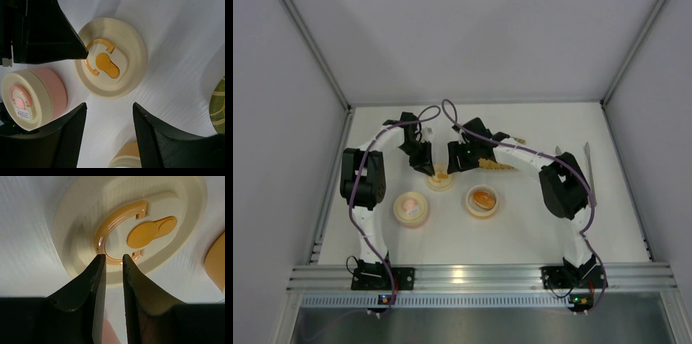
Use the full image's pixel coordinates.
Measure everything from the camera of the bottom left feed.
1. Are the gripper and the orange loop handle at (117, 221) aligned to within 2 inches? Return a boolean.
true
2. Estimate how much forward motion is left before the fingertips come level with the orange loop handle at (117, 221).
1.3 centimeters
